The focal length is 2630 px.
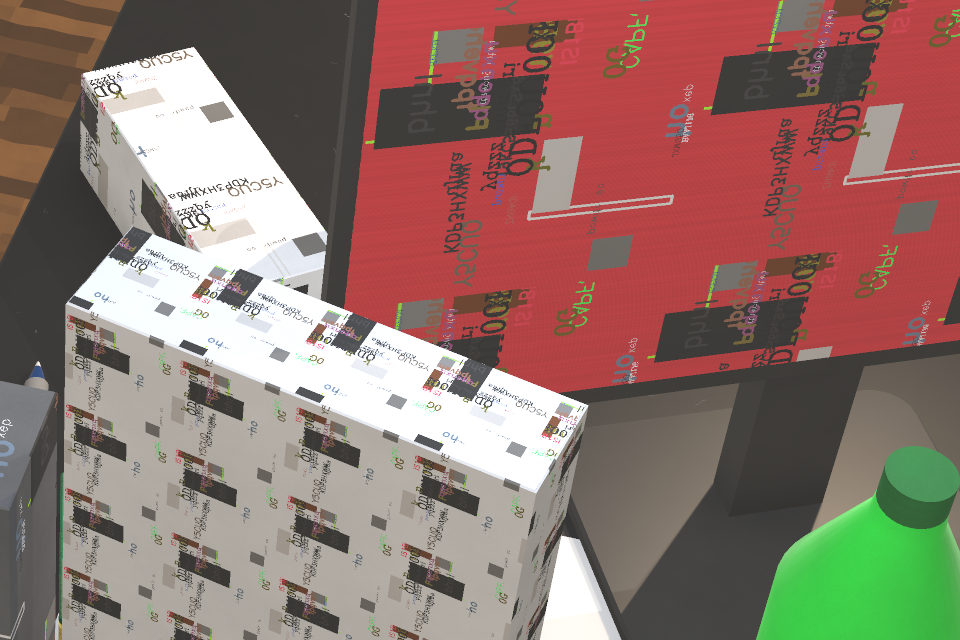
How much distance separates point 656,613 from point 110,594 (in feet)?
1.107

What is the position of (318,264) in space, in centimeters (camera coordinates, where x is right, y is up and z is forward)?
(-8.8, 3.0, 143.1)

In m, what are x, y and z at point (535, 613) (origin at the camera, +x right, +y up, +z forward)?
(0.023, -0.122, 1.091)

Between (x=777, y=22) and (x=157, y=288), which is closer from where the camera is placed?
(x=157, y=288)

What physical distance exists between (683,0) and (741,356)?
240mm

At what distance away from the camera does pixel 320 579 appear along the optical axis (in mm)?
1075

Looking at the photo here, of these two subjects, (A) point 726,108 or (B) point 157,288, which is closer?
(B) point 157,288

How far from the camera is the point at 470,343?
1247 millimetres

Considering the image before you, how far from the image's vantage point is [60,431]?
4.662 ft

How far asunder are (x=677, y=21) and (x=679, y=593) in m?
0.359

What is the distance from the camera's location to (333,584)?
1.074 metres

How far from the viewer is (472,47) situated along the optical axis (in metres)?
1.118

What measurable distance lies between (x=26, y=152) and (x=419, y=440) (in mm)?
2022

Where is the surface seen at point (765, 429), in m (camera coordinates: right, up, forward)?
(0.149, -0.057, 1.375)

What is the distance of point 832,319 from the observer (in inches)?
51.66

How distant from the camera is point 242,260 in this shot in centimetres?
142.7

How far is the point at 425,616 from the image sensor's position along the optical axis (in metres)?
1.062

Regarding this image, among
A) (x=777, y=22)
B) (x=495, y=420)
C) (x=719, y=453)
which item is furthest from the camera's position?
(x=719, y=453)

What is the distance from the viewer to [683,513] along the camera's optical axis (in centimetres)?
141.6

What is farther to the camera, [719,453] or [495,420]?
[719,453]

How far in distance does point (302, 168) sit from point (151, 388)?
0.569 m

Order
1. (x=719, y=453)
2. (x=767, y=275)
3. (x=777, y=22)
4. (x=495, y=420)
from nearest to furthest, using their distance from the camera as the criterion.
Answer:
(x=495, y=420)
(x=777, y=22)
(x=767, y=275)
(x=719, y=453)

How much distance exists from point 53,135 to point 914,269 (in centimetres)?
182.4
